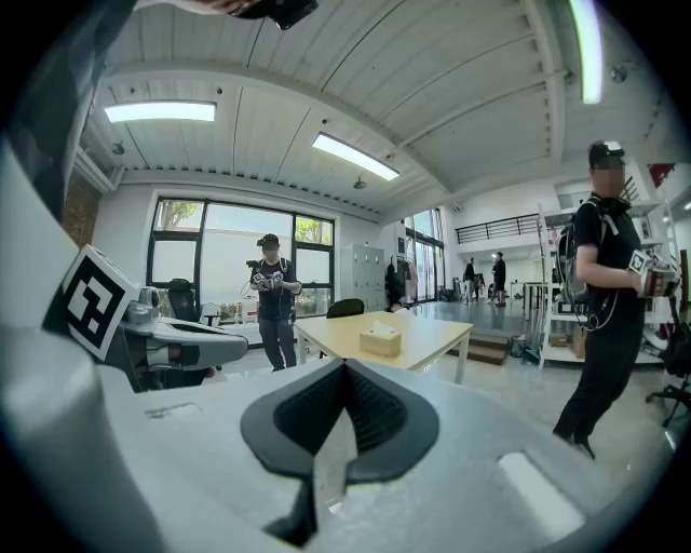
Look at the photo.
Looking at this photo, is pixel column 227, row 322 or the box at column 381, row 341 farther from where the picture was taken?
pixel column 227, row 322

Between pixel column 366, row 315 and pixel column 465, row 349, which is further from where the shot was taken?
pixel column 366, row 315

